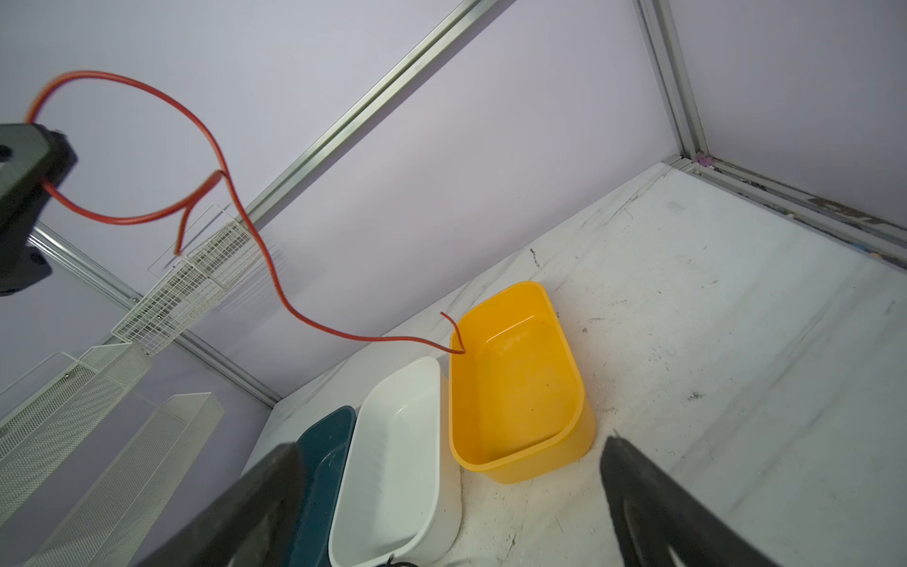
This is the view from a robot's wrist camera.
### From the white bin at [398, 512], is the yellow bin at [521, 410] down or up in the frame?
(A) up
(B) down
A

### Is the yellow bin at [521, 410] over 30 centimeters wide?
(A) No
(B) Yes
A

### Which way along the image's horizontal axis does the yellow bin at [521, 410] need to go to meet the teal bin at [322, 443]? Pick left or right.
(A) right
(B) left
B

